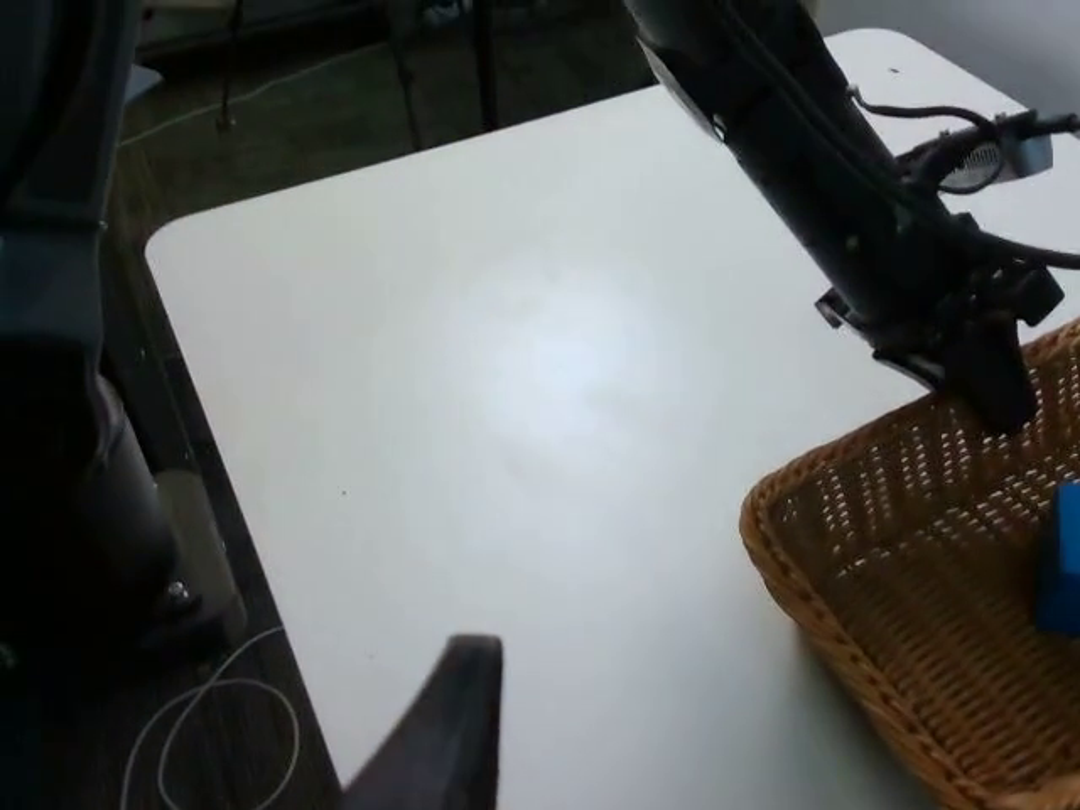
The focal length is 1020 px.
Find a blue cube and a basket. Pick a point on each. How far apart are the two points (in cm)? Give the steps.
Blue cube: pixel (1058, 556), depth: about 48.0 cm
Basket: pixel (890, 539), depth: about 54.1 cm
Offset across the image: about 5.6 cm
Depth offset = 54.1 - 48.0 = 6.1 cm
Distance = sqrt(offset across the image^2 + depth offset^2) = sqrt(5.6^2 + 6.1^2) = 8.3 cm
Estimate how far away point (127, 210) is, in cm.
214.9
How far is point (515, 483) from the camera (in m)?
0.58
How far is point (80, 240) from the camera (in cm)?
34.1
